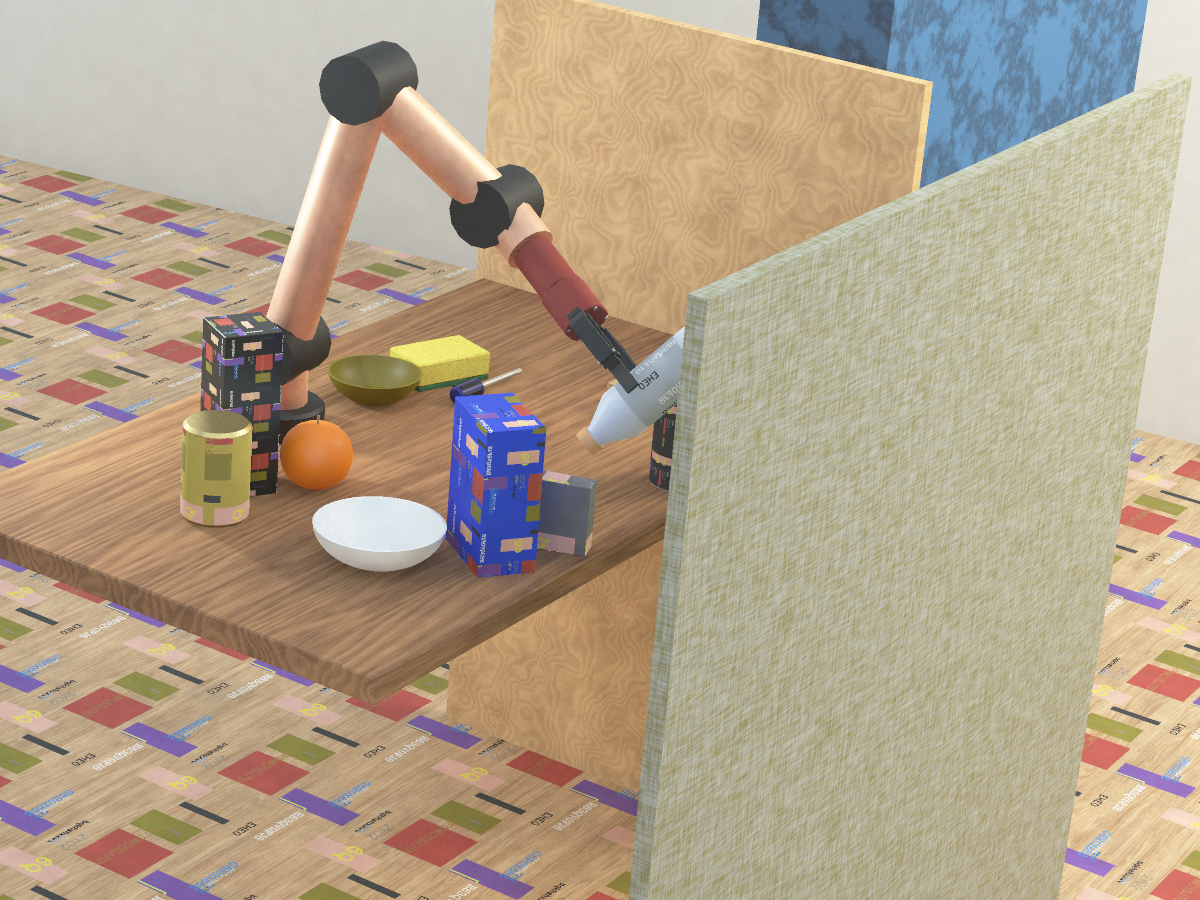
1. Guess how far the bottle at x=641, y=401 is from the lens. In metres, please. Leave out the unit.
3.17
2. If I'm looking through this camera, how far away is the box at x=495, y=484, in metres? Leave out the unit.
3.06
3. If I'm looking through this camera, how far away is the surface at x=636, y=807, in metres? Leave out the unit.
4.05
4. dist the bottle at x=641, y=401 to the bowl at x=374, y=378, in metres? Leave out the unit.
0.52
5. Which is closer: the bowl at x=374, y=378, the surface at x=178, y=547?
surface at x=178, y=547
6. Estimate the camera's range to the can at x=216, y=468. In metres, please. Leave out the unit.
3.13
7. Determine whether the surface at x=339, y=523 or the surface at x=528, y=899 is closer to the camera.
surface at x=339, y=523
